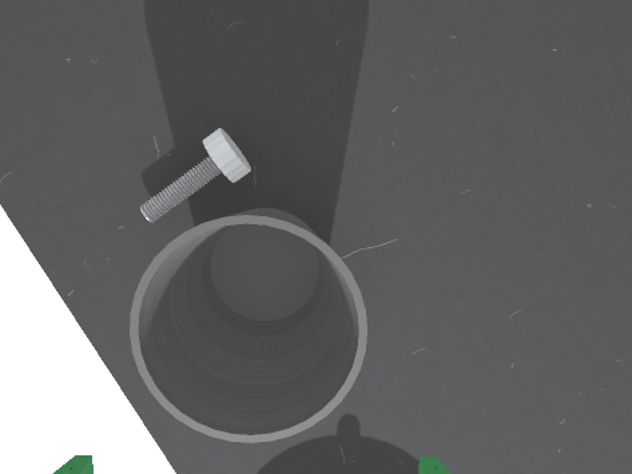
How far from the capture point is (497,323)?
14.15 inches

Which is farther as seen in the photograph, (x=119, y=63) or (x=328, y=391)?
(x=119, y=63)

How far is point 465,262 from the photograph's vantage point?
353mm

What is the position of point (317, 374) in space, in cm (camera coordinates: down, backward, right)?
(5.4, -28.3, 0.1)

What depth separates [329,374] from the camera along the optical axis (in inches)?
10.78

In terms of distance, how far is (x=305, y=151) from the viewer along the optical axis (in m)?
0.34

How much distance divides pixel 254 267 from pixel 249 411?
90 millimetres

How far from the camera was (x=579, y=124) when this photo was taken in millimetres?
342

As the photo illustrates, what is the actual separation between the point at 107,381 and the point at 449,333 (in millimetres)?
173

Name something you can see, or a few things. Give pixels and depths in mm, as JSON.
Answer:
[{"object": "bolt", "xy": [201, 174], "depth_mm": 327}, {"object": "cup", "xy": [249, 327], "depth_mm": 343}]

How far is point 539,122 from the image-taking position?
1.120 ft

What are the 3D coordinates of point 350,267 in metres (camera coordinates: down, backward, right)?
(0.015, -0.353, 0.017)

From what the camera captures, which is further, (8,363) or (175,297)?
(8,363)

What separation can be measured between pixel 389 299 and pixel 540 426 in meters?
0.10

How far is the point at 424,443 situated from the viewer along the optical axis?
371 mm

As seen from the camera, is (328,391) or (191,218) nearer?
(328,391)

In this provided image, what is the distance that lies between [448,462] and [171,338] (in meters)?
0.17

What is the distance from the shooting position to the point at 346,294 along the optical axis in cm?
26.9
